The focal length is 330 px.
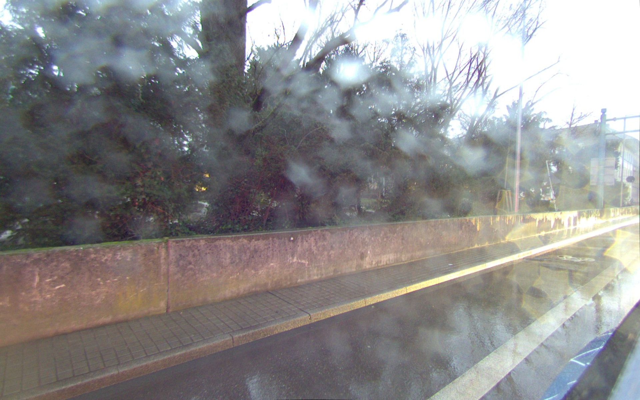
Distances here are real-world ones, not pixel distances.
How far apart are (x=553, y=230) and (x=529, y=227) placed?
8.72 ft

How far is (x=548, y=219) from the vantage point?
13131mm

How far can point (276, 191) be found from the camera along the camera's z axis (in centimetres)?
763

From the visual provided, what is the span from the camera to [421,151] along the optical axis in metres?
10.3

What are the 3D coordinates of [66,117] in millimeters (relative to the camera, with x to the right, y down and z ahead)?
(-4019, -1225, 5332)

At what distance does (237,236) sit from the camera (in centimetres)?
611

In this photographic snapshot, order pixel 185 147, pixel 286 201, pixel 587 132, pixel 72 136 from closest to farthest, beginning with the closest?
pixel 72 136, pixel 185 147, pixel 286 201, pixel 587 132

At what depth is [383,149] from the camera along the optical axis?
8407 mm

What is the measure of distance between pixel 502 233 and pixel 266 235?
7724 mm

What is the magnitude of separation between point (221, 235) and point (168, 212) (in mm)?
18288

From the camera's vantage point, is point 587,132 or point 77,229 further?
point 587,132

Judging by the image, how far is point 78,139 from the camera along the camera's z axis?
4719mm

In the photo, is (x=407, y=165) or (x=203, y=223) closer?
(x=203, y=223)

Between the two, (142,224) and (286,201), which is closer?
(142,224)

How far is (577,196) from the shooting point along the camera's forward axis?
92.1ft

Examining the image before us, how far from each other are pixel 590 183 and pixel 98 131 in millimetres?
34935

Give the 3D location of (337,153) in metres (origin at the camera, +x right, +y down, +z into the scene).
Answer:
(0.54, -1.04, 8.31)

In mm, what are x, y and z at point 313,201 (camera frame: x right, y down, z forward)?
(-39, 104, 6957)

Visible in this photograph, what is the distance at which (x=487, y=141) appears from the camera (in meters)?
20.9

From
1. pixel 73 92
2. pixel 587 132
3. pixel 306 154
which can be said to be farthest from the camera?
pixel 587 132

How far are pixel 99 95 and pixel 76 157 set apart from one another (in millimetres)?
943

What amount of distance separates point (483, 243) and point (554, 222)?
22.0 ft

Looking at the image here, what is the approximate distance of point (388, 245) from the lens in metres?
6.49
